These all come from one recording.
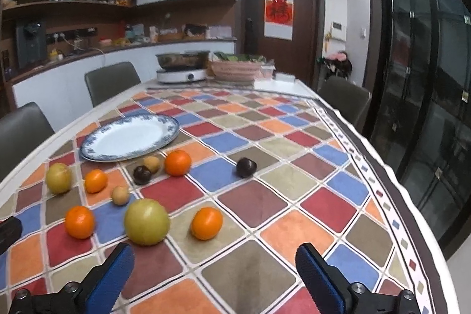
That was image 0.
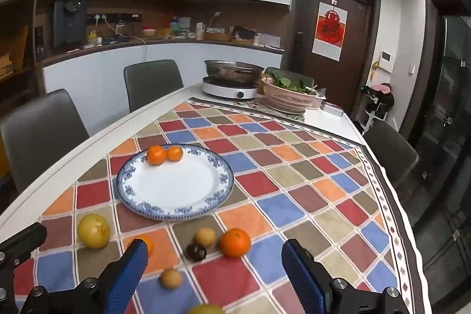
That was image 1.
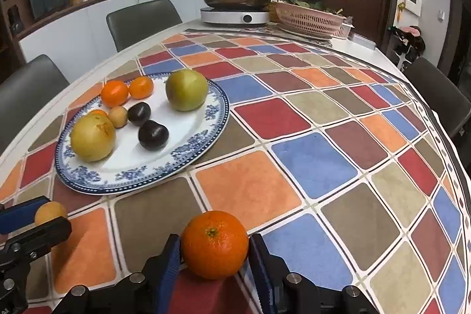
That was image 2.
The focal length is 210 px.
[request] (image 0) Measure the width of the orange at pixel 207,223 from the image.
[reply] The orange at pixel 207,223 is approximately 0.030 m in width.
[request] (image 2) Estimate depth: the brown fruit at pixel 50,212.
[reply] By my estimate, the brown fruit at pixel 50,212 is 0.108 m from the camera.
